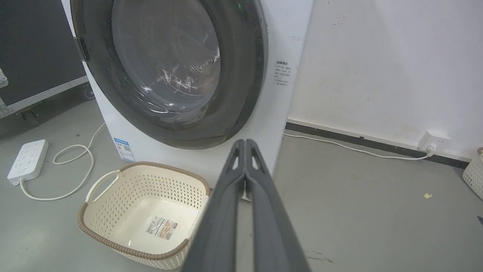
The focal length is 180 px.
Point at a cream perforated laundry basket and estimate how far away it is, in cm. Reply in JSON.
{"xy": [141, 217], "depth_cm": 58.4}
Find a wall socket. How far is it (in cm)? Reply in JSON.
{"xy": [435, 138], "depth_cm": 79.8}
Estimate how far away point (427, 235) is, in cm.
58.0
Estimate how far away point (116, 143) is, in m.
0.698
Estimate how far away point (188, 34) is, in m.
0.407
